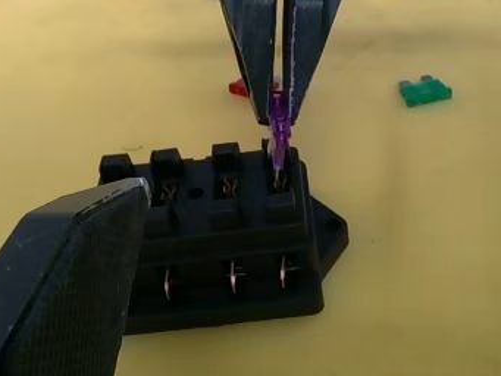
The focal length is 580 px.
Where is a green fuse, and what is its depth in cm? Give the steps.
Location: (428, 90)
Endpoints: (401, 94), (446, 85)
Size in the image = √((446 − 401)² + (94 − 85)²) = 46 px
Real size ≈ 1.8 cm
Depth = focal length × real size / size in the image = 580 × 1.8 / 46 = 22.7 cm
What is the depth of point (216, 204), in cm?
15.4
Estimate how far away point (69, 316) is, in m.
0.069
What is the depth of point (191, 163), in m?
0.172
